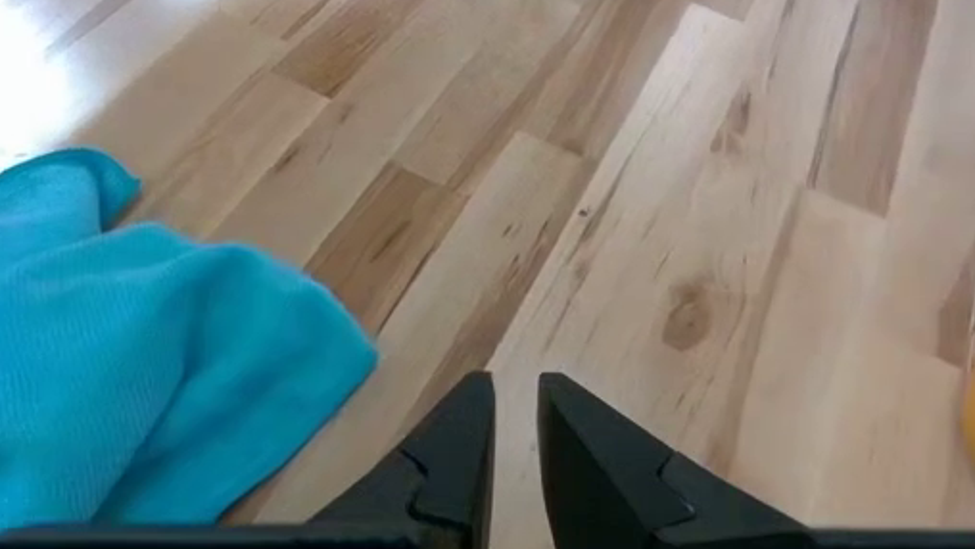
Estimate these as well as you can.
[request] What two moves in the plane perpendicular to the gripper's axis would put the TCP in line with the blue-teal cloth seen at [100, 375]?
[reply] 11.9cm to the left, then 2.9cm down
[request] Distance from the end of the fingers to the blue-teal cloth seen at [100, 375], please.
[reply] around 14.0cm
